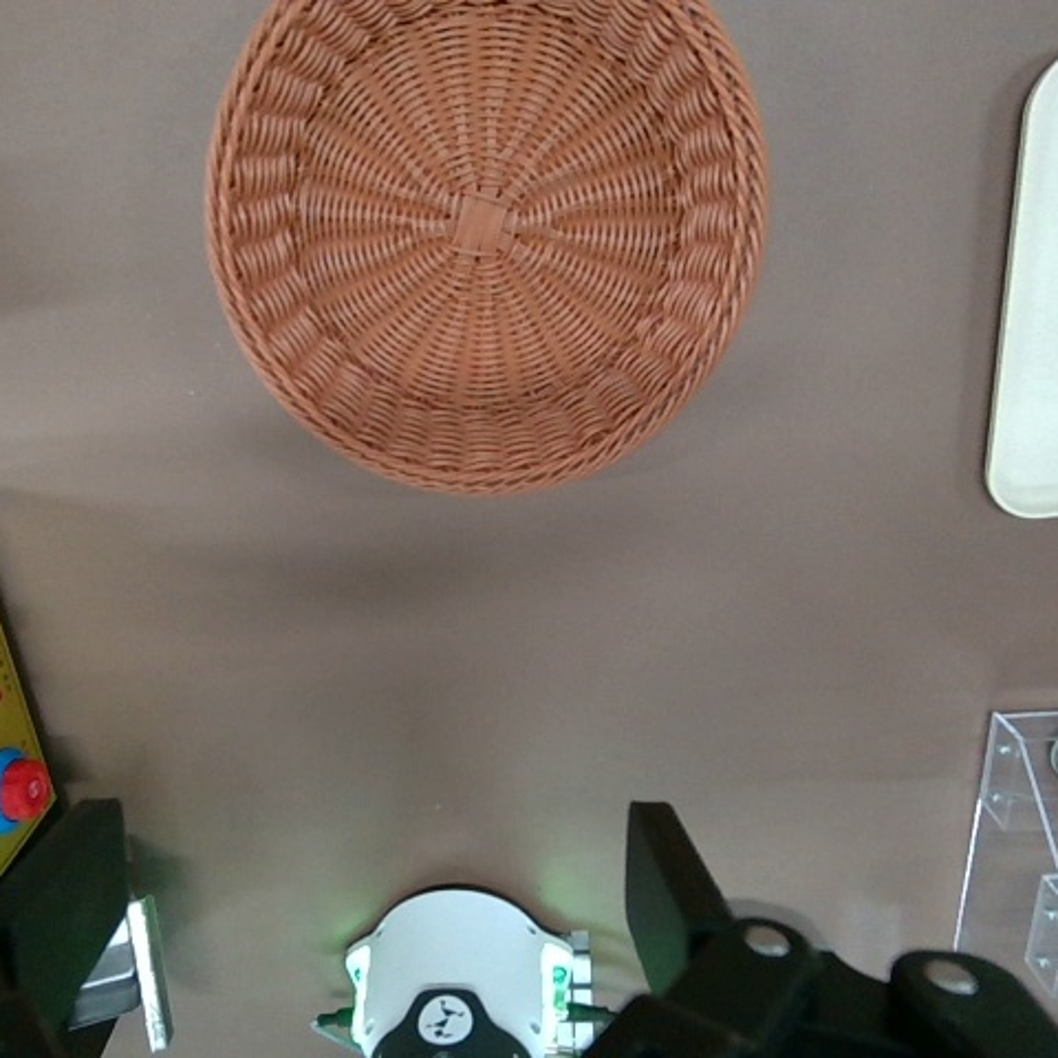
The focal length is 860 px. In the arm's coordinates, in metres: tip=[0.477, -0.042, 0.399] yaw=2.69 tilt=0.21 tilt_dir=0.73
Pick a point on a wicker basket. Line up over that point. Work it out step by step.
Wicker basket: at (488, 210)
Spot straight below the gripper: (472, 403)
Offset right in the picture ≈ 0.008 m
Offset up in the picture ≈ 0.111 m
Picture right, in the arm's axes = (cos(yaw), sin(yaw)) = (cos(2.69), sin(2.69)) = (-0.900, 0.436)
Picture up, in the arm's axes = (-sin(yaw), cos(yaw)) = (-0.436, -0.900)
Move = offset right · picture right + offset up · picture up = 0.008 · (-0.900, 0.436) + 0.111 · (-0.436, -0.900) = (-0.056, -0.096) m
Goal = tip + move = (0.477, -0.042) + (-0.056, -0.096) = (0.421, -0.138) m
Distance to move = √((-0.056)² + (-0.096)²) = 0.111 m
Already lined up (within 0.02 m)? 0.111 ≥ 0.02, so no
